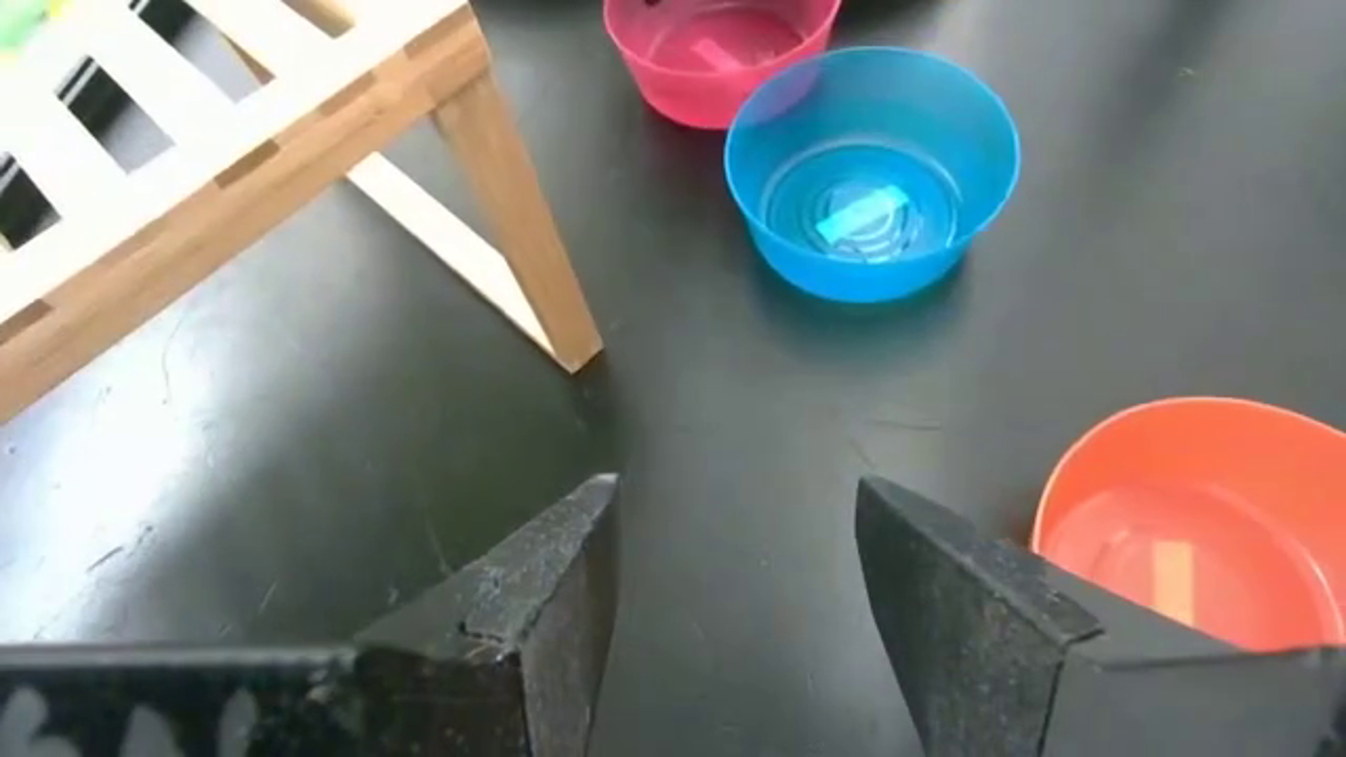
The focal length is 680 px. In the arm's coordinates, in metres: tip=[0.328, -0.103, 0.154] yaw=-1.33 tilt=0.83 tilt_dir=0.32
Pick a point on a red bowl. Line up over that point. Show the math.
Red bowl: at (1189, 524)
Spot straight below the gripper: (749, 635)
Offset right in the image: about 0.155 m
Offset up in the image: about 0.032 m
Image right, in the arm's axes = (cos(yaw), sin(yaw)) = (cos(-1.33), sin(-1.33)) = (0.238, -0.971)
Image up, in the arm's axes = (-sin(yaw), cos(yaw)) = (0.971, 0.238)
Move = offset right * image right + offset up * image up = 0.155 * (0.238, -0.971) + 0.032 * (0.971, 0.238) = (0.068, -0.143) m
Goal = tip + move = (0.328, -0.103) + (0.068, -0.143) = (0.396, -0.246) m
Length of the move = sqrt(0.068^2 + (-0.143)^2) = 0.158 m
Lined up to begin with (within 0.02 m)? 0.158 >= 0.02, so no
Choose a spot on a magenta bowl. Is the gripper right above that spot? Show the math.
Magenta bowl: at (716, 51)
Spot straight below the gripper: (749, 635)
Offset right in the image: about -0.003 m
Offset up in the image: about 0.306 m
Image right, in the arm's axes = (cos(yaw), sin(yaw)) = (cos(-1.33), sin(-1.33)) = (0.238, -0.971)
Image up, in the arm's axes = (-sin(yaw), cos(yaw)) = (0.971, 0.238)
Move = offset right * image right + offset up * image up = -0.003 * (0.238, -0.971) + 0.306 * (0.971, 0.238) = (0.296, 0.076) m
Goal = tip + move = (0.328, -0.103) + (0.296, 0.076) = (0.624, -0.027) m
Length of the move = sqrt(0.296^2 + 0.076^2) = 0.306 m
Lined up (within 0.02 m)? 0.306 >= 0.02, so no
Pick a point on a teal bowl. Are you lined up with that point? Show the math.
Teal bowl: at (871, 173)
Spot straight below the gripper: (749, 635)
Offset right in the image: about 0.068 m
Offset up in the image: about 0.206 m
Image right, in the arm's axes = (cos(yaw), sin(yaw)) = (cos(-1.33), sin(-1.33)) = (0.238, -0.971)
Image up, in the arm's axes = (-sin(yaw), cos(yaw)) = (0.971, 0.238)
Move = offset right * image right + offset up * image up = 0.068 * (0.238, -0.971) + 0.206 * (0.971, 0.238) = (0.216, -0.017) m
Goal = tip + move = (0.328, -0.103) + (0.216, -0.017) = (0.544, -0.120) m
Length of the move = sqrt(0.216^2 + (-0.017)^2) = 0.217 m
Lined up (within 0.02 m)? 0.217 >= 0.02, so no
